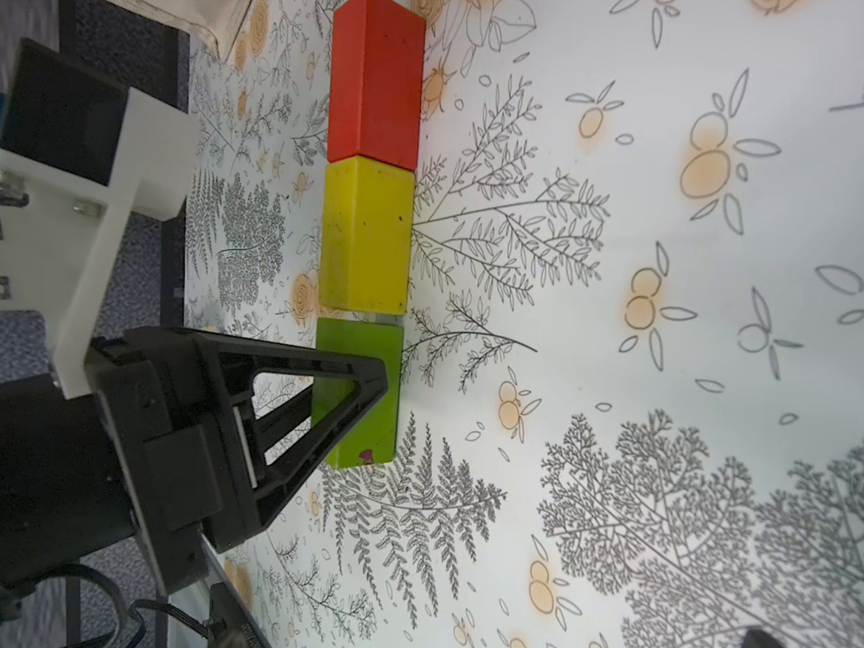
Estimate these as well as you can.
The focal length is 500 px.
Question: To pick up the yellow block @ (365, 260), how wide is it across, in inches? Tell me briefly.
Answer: Something like 1.5 inches.

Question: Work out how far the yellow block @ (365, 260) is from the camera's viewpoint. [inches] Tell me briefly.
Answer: The yellow block @ (365, 260) sits about 8.4 inches away.

